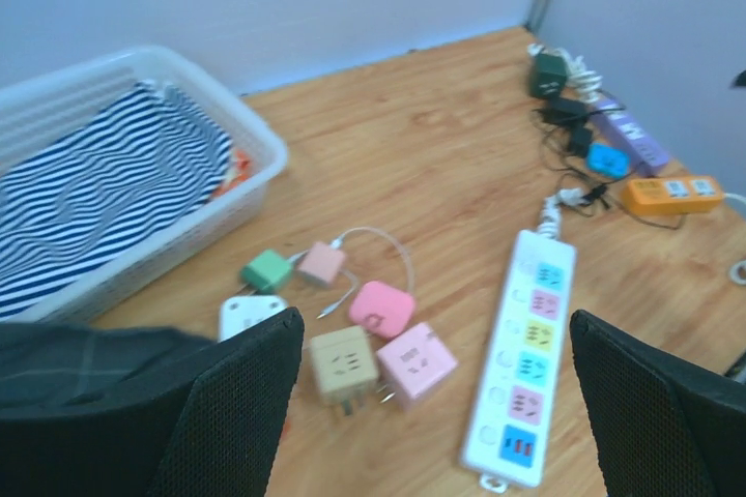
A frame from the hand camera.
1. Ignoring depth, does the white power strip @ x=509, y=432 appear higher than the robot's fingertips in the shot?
no
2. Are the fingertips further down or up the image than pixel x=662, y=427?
up
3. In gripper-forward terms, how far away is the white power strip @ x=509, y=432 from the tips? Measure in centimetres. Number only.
6.9
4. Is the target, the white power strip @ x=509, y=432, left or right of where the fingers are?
right
